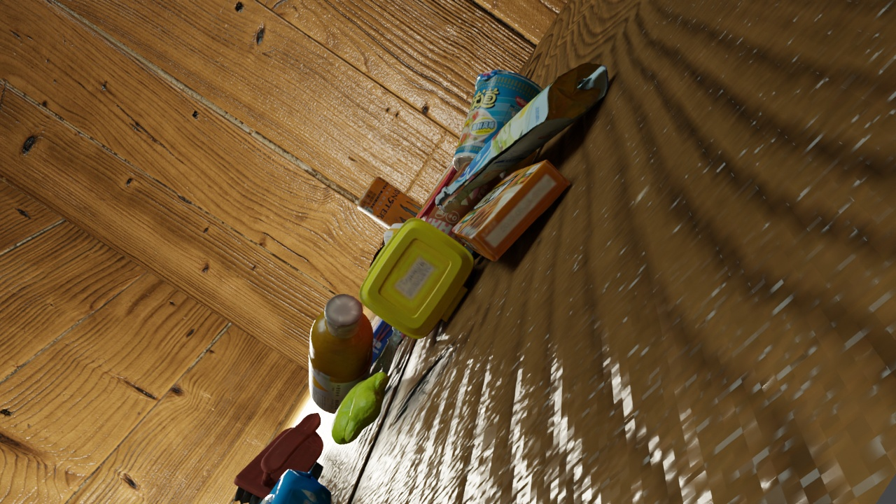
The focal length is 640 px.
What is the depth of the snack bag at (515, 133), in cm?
58.1
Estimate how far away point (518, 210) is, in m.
0.492
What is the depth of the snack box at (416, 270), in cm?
57.8
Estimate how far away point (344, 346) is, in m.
0.655
